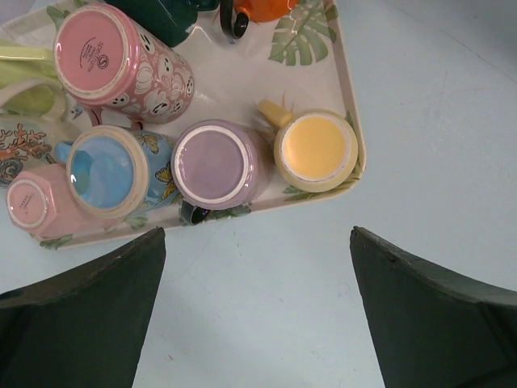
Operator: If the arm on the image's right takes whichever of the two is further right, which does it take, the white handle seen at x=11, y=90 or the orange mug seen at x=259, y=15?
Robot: the orange mug
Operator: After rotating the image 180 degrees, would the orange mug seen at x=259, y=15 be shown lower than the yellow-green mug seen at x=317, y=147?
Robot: yes
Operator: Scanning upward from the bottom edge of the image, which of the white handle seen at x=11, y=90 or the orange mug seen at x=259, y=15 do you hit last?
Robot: the orange mug
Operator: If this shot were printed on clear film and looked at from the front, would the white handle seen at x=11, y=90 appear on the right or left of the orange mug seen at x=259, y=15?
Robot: left
